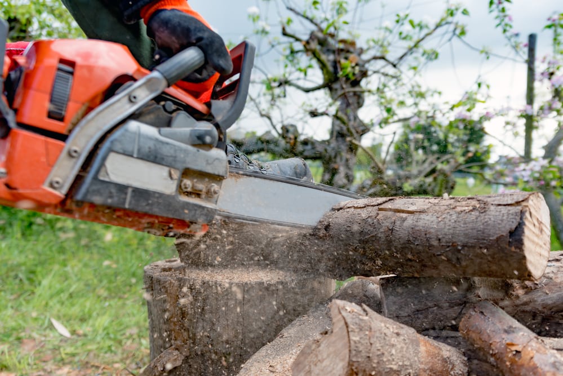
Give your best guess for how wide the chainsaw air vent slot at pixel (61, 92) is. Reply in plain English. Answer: Somewhere near 2.5 centimetres.
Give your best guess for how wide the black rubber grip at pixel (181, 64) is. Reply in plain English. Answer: Somewhere near 3.2 centimetres.
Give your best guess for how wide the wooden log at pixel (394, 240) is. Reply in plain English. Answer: Somewhere near 11.9 centimetres.
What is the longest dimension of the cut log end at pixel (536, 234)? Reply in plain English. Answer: close to 12.0 centimetres
